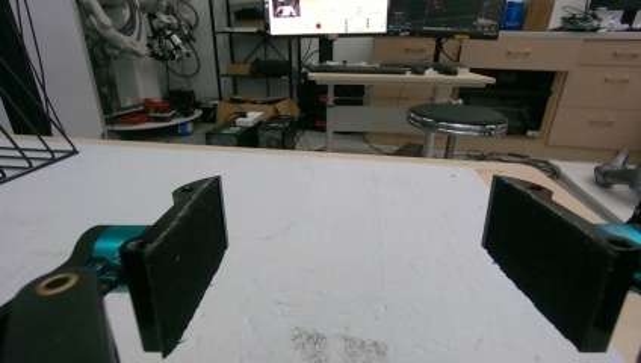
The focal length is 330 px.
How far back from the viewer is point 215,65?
2972 millimetres

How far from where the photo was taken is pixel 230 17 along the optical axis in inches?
122.75

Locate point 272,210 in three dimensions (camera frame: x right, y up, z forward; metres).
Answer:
(-0.044, -0.028, 0.306)

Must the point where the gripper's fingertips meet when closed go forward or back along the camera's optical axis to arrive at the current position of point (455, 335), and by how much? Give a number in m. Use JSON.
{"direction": "forward", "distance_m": 0.068}

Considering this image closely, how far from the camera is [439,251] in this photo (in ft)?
0.823

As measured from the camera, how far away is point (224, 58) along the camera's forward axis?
3.222 m

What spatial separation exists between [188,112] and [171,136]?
305 mm

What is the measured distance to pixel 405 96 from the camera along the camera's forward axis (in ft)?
8.118

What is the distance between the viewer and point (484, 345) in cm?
17.4

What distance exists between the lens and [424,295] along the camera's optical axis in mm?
208

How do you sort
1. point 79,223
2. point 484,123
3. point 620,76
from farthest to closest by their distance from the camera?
point 620,76
point 484,123
point 79,223

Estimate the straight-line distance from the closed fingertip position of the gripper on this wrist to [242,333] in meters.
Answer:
0.115

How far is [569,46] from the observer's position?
2090 mm

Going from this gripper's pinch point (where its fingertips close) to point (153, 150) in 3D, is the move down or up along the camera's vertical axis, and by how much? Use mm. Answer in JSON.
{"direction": "up", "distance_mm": 49}

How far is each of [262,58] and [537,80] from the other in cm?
236.2

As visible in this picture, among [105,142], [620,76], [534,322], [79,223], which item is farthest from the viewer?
[620,76]

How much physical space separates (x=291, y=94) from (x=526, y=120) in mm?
1914

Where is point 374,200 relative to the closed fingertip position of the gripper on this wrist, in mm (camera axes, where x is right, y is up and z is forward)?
(44, -13, 216)

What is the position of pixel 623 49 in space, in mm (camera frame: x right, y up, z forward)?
(1913, 830, 2067)

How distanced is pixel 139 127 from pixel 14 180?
2540 millimetres

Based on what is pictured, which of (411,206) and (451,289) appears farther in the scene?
(411,206)

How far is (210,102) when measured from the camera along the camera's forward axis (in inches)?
129.58

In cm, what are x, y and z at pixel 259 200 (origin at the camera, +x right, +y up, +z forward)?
(-6.1, -2.0, 32.4)

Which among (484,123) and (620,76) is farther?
(620,76)

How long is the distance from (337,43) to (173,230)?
3159mm

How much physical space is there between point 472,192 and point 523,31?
2.394m

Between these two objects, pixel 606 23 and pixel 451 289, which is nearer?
pixel 451 289
